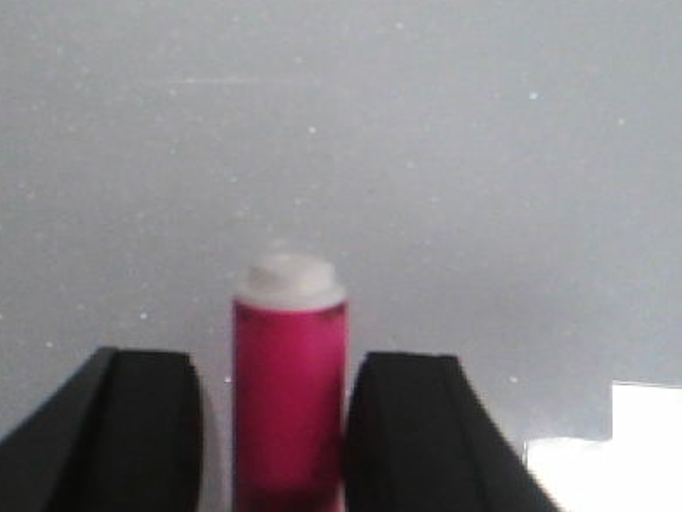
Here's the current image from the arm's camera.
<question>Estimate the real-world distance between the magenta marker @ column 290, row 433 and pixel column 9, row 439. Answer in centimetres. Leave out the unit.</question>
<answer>4</answer>
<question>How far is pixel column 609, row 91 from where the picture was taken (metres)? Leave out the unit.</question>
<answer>0.12</answer>
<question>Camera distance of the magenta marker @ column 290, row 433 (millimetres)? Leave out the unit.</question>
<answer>112</answer>
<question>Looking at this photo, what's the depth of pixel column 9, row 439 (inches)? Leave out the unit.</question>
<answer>3</answer>
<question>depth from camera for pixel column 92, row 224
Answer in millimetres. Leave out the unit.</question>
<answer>121</answer>
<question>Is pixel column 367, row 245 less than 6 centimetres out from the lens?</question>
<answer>nope</answer>
